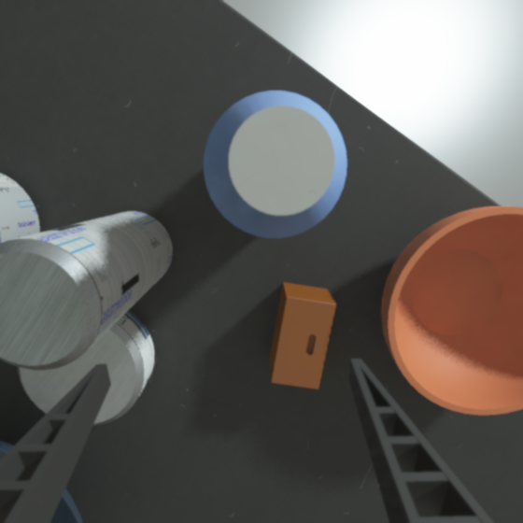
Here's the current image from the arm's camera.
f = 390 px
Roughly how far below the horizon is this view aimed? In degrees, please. 78°
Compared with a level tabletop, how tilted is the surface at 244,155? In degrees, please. 0°
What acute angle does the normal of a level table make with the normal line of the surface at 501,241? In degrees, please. 42°
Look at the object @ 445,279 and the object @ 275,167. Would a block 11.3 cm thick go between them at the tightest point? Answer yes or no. No
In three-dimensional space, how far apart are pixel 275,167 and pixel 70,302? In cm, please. 9.3 cm
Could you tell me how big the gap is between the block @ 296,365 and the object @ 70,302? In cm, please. 8.1 cm
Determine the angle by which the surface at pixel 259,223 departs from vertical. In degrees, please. 26°
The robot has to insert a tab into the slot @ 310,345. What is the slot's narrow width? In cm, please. 0.5 cm
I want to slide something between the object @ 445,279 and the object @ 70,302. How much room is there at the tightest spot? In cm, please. 14.0 cm
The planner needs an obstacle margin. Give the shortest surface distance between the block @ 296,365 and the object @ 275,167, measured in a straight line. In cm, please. 5.0 cm
